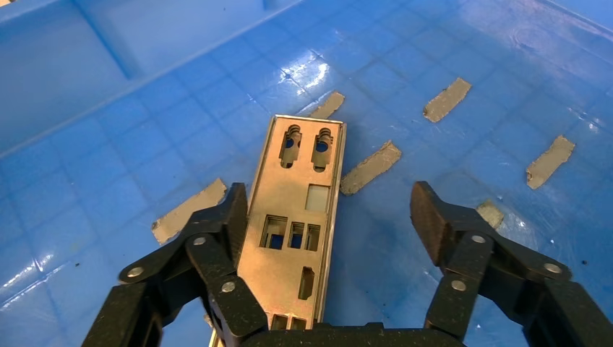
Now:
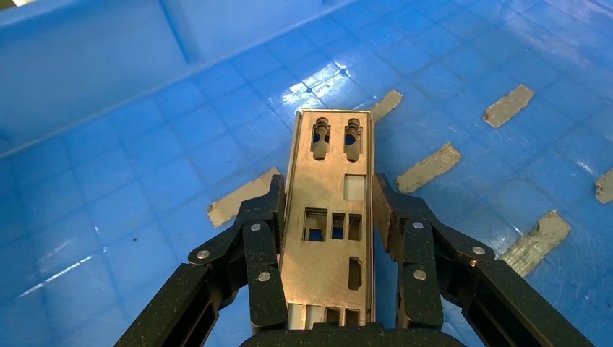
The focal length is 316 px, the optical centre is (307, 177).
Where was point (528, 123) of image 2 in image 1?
[465, 116]
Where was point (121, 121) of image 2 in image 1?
[62, 143]
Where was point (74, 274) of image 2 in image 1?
[14, 306]
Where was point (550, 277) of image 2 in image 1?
hidden
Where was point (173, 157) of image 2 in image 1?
[116, 177]
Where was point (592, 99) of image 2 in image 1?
[524, 88]
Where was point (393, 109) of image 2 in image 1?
[335, 111]
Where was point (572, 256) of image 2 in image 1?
hidden
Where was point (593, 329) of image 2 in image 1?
hidden
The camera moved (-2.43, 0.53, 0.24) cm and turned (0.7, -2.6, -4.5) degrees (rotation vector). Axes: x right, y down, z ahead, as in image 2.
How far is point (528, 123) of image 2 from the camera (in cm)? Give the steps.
In image 1: (465, 116)
Lens distortion: small
Corrected for the turn = (465, 116) rotated by (-0.7, 2.6, 4.5) degrees = (487, 132)
Parallax in x = 487 − 528 = -41 px
Pixels from centre = 487 − 307 = 180 px
Depth = (focal length × move right − pixels from centre × move ahead) ÷ parallax = (316 × (-2.43) − 180 × 0.24) ÷ (-41) = (-767.88 − 43.2) ÷ (-41) = -811.08 ÷ (-41) = 19.8 cm
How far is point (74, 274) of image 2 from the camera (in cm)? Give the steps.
In image 1: (14, 306)
Lens distortion: small
Corrected for the turn = (14, 306) rotated by (-0.7, 2.6, 4.5) degrees = (30, 283)
Parallax in x = 30 − 74 = -44 px
Pixels from centre = 30 − 307 = -277 px
Depth = (focal length × move right − pixels from centre × move ahead) ÷ parallax = (316 × (-2.43) − (-277) × 0.24) ÷ (-44) = (-767.88 − (-66.48)) ÷ (-44) = -701.4 ÷ (-44) = 15.9 cm
